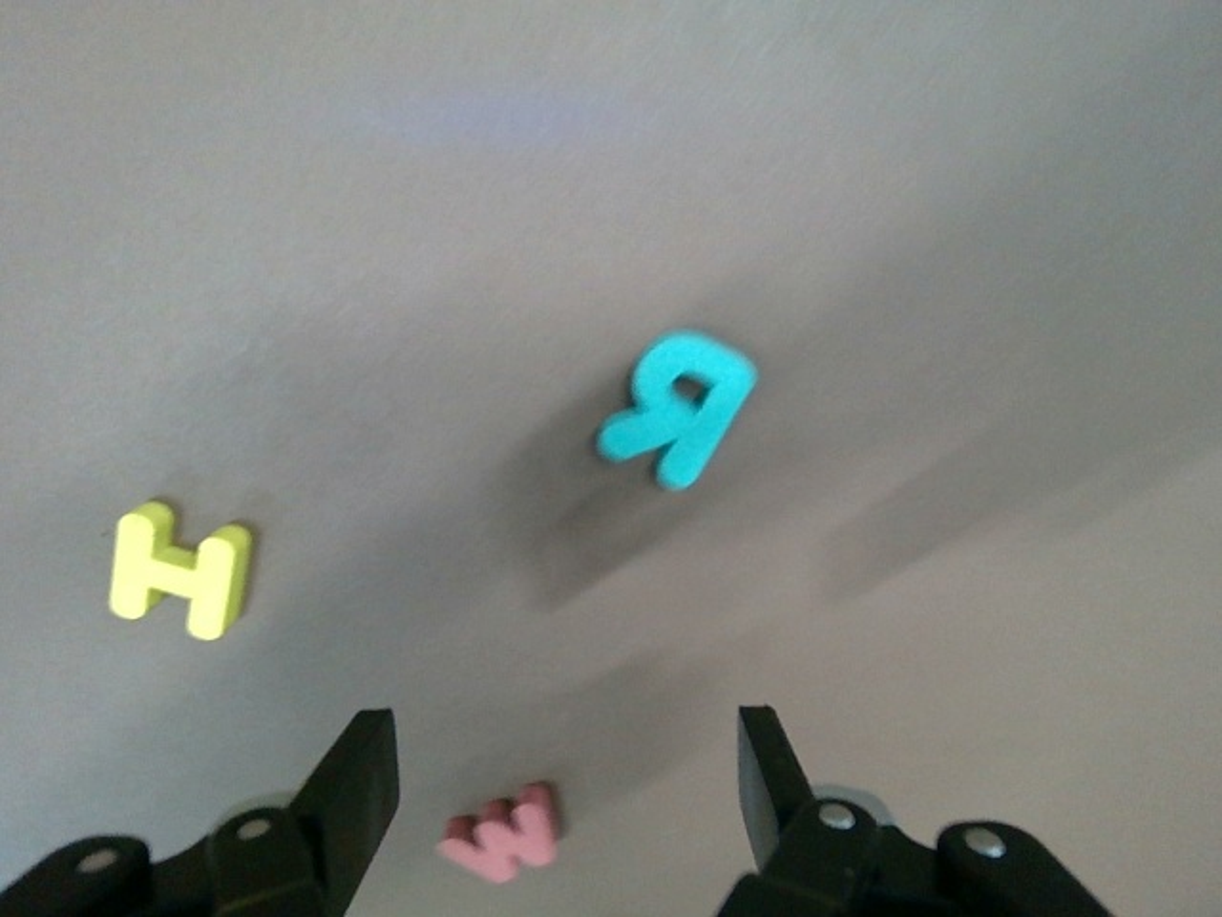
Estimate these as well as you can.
Ignore everything else; how wide is the teal letter @ (678, 411)?
[A] 25 mm
[B] 49 mm
[C] 96 mm
A
depth of the teal letter @ (678, 411)
[A] 173 mm
[B] 300 mm
[C] 909 mm
[D] 523 mm
A
